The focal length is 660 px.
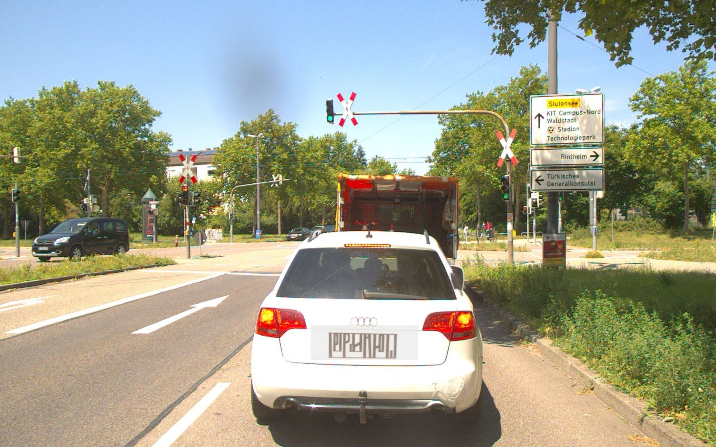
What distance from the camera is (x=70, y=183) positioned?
69.5 m

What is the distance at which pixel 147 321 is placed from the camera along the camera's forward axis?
34.1 ft

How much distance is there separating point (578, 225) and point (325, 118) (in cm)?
4336

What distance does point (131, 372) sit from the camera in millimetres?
6875

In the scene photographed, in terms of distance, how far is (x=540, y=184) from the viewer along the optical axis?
1836 centimetres

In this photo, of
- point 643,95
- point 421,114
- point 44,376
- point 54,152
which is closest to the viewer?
point 44,376

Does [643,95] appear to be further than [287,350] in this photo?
Yes

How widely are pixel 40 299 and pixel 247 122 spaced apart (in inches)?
2653

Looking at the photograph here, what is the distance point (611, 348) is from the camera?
641 cm

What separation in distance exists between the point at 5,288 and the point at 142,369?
32.7 feet

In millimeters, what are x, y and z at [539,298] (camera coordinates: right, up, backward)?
(2735, -1084, -9882)

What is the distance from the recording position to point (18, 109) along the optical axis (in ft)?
239

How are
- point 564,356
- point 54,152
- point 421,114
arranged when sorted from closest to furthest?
1. point 564,356
2. point 421,114
3. point 54,152

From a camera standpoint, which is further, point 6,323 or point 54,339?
point 6,323

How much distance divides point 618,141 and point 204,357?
201ft

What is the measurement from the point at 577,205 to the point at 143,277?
166ft

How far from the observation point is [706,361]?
16.8 feet

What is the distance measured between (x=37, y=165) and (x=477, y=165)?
48.4 meters

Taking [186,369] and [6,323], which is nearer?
[186,369]

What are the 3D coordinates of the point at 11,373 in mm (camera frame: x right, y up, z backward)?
(-3503, -1447, -6778)

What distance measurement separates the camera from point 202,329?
9.61 meters

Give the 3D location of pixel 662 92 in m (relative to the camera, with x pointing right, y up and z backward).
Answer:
(24.70, 10.14, -52.84)

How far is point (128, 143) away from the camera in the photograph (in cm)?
6841
